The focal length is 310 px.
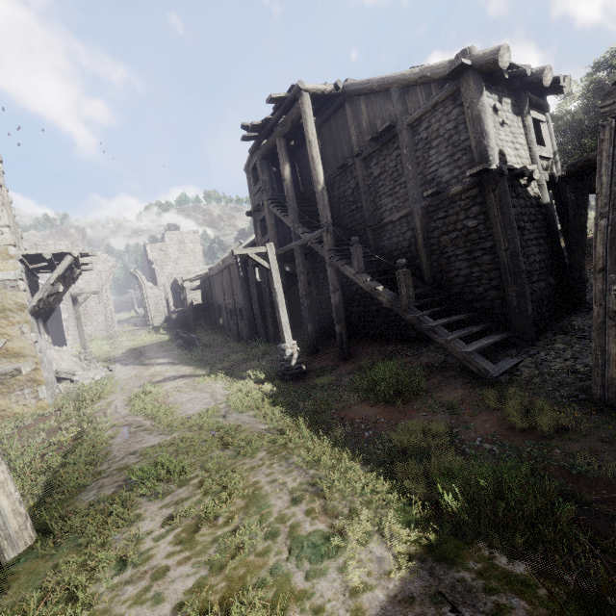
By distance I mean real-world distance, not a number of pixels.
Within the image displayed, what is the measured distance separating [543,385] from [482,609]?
513 cm

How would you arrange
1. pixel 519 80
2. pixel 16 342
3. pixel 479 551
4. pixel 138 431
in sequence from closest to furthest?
pixel 479 551
pixel 138 431
pixel 519 80
pixel 16 342

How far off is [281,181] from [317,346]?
1068 centimetres

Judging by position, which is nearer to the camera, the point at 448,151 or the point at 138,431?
the point at 138,431

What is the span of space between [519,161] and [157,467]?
12.2m

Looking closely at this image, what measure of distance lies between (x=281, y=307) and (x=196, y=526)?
736 centimetres

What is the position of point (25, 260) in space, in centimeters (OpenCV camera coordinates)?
(-1202, -203, 1310)

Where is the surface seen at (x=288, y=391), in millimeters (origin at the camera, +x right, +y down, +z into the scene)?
(-602, 2538, 9391)

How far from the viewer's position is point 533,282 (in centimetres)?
877

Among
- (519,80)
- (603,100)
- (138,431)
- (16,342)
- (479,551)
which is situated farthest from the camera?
(16,342)

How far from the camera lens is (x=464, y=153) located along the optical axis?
356 inches

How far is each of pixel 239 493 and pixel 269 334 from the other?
44.0 ft

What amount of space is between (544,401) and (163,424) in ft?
28.5

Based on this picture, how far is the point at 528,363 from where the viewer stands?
7379mm

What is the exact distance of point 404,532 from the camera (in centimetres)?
335

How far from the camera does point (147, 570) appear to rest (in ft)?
11.8

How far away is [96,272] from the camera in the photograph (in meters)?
33.6

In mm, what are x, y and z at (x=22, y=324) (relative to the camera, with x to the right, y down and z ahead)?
(-10967, 647, 11836)

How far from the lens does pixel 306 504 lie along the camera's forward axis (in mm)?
4191

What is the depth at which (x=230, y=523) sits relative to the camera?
4.15 metres

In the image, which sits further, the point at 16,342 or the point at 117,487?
the point at 16,342

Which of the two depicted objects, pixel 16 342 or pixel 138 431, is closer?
pixel 138 431

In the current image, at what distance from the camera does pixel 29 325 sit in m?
12.0
